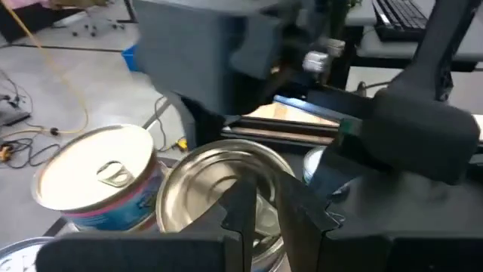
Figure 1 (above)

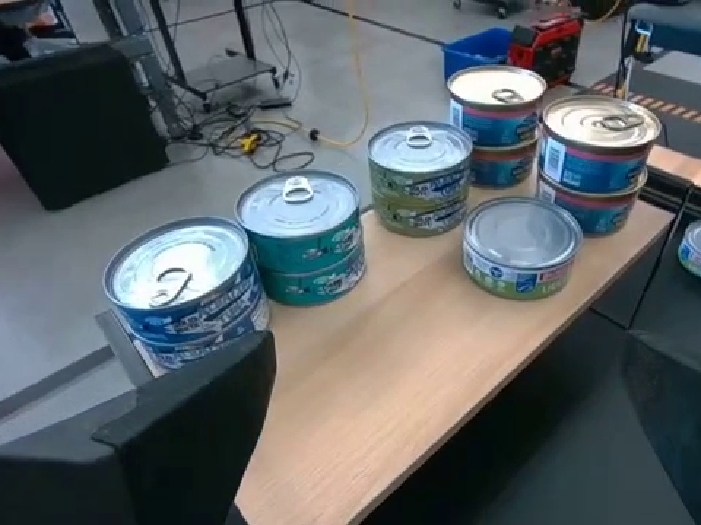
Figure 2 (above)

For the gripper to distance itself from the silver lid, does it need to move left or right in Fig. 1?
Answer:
right
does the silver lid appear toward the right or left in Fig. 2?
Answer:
right
